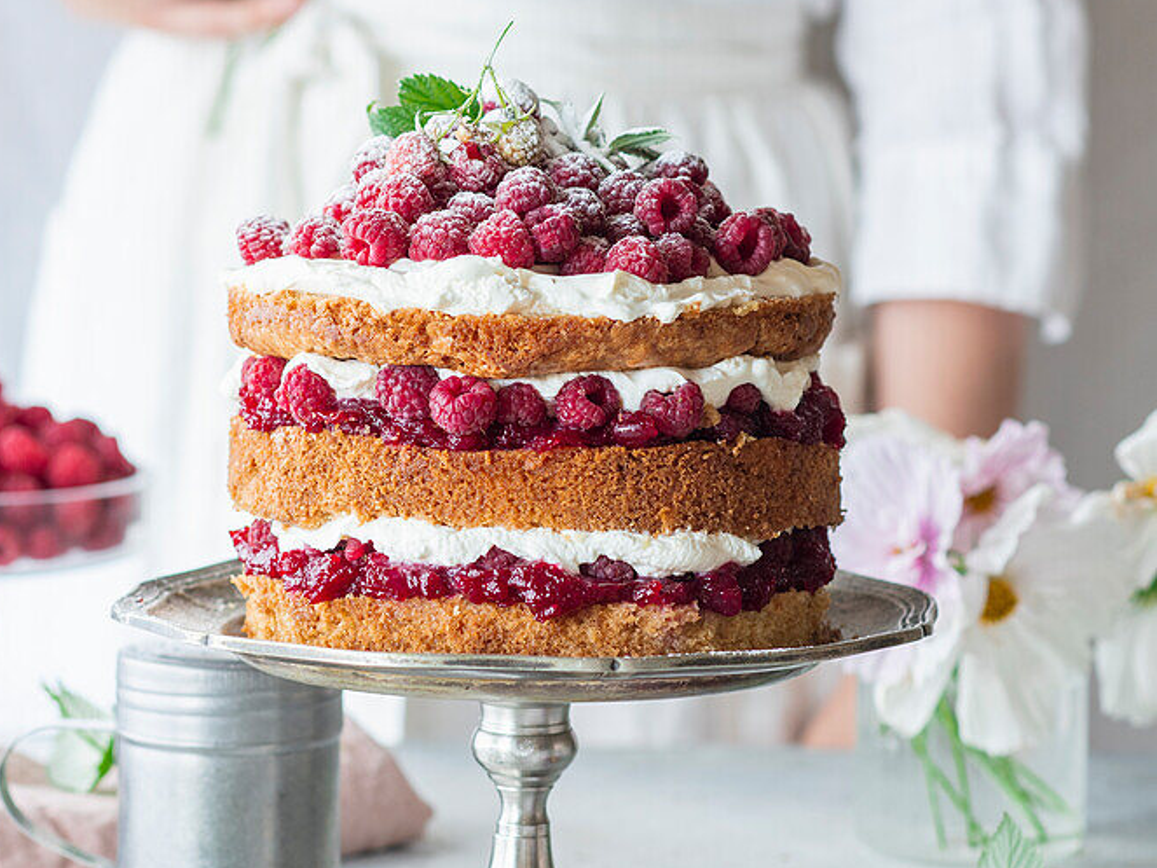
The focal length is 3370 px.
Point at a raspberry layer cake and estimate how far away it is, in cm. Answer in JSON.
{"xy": [529, 397], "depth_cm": 106.9}
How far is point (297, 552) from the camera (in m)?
1.110
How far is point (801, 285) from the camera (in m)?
1.115
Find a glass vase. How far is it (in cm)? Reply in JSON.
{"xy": [969, 783], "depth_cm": 132.4}
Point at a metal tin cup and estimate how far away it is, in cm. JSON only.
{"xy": [219, 809], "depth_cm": 117.3}
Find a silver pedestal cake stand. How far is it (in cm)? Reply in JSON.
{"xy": [524, 753], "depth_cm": 113.3}
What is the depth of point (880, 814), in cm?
132.4
